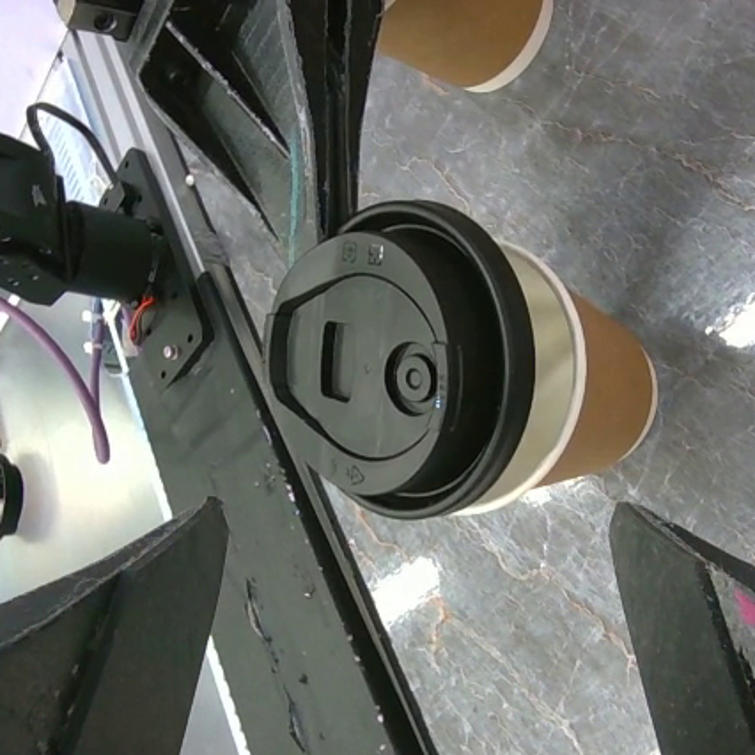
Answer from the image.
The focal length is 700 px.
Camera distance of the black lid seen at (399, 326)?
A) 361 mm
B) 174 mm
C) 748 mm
B
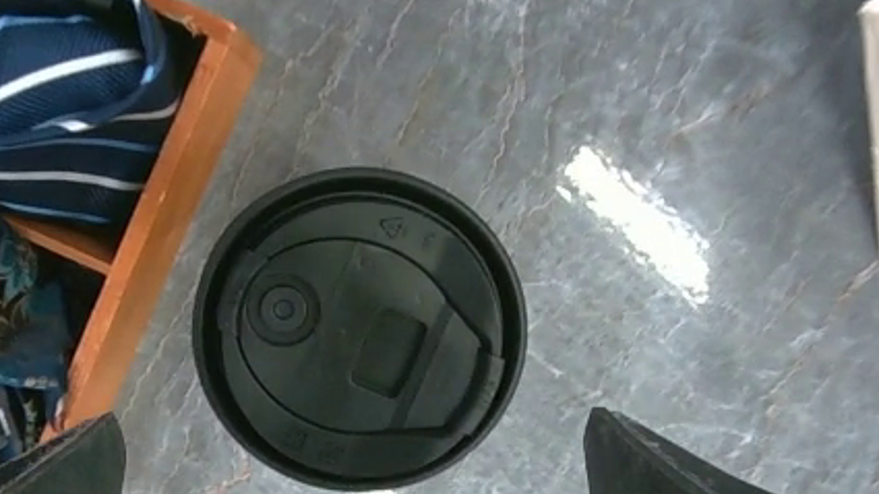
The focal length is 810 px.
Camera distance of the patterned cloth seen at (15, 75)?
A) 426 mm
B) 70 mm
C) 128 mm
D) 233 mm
D
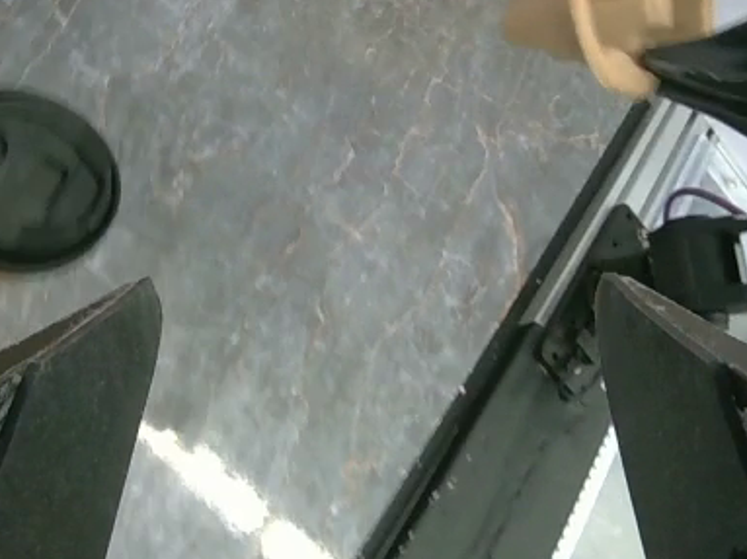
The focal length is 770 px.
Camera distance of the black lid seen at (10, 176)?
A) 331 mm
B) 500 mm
A
